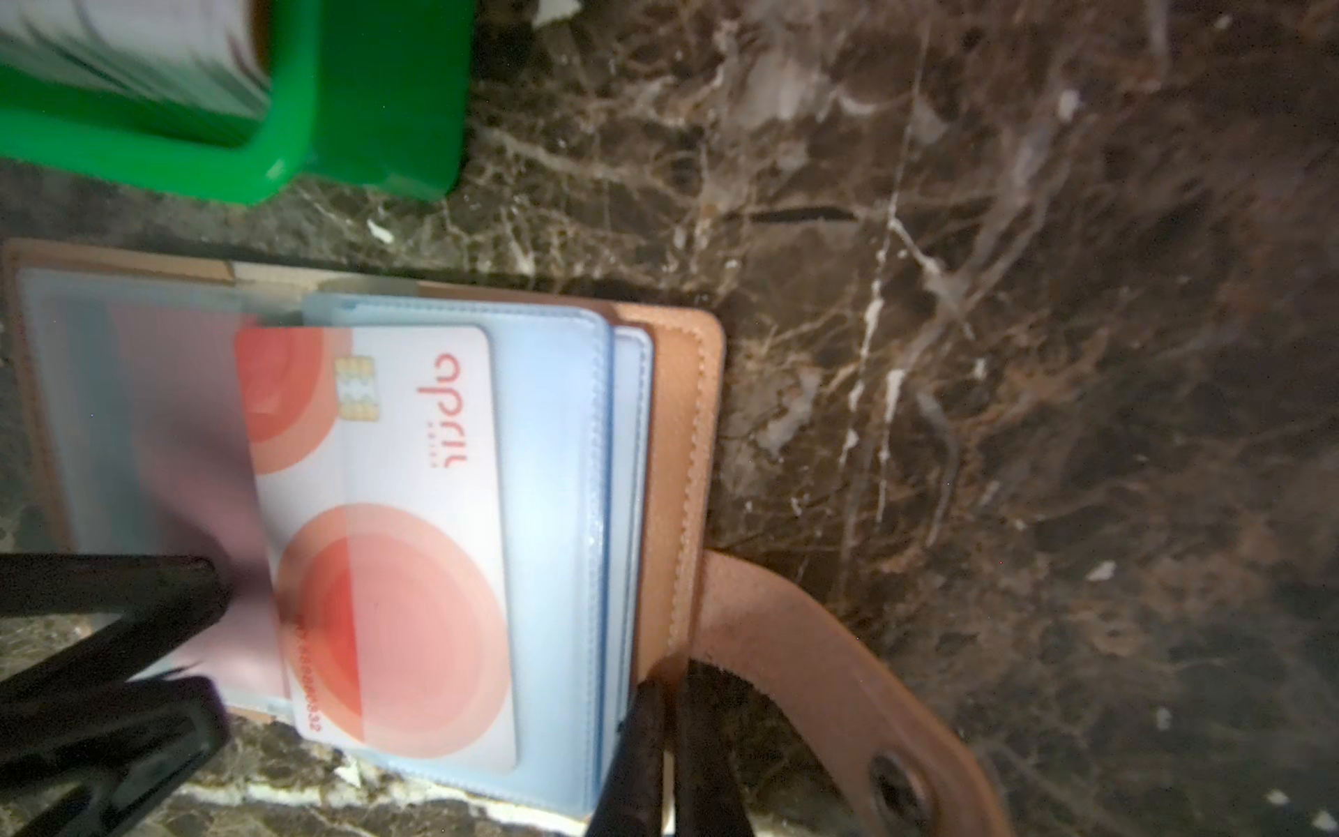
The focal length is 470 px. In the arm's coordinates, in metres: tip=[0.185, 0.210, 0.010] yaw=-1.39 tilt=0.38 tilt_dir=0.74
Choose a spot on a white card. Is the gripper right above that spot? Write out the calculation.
White card: at (405, 523)
Going straight down, the gripper lands at: (666, 698)
Error right in the picture ~ -0.046 m
Error up in the picture ~ 0.035 m
Picture right, in the arm's axes = (cos(yaw), sin(yaw)) = (cos(-1.39), sin(-1.39)) = (0.180, -0.984)
Picture up, in the arm's axes = (-sin(yaw), cos(yaw)) = (0.984, 0.180)
Move = error right * picture right + error up * picture up = -0.046 * (0.180, -0.984) + 0.035 * (0.984, 0.180) = (0.026, 0.052) m
Target = tip + move = (0.185, 0.210) + (0.026, 0.052) = (0.211, 0.262) m
Distance to move = sqrt(0.026**2 + 0.052**2) = 0.058 m
Lined up (within 0.02 m)? 0.058 >= 0.02, so no
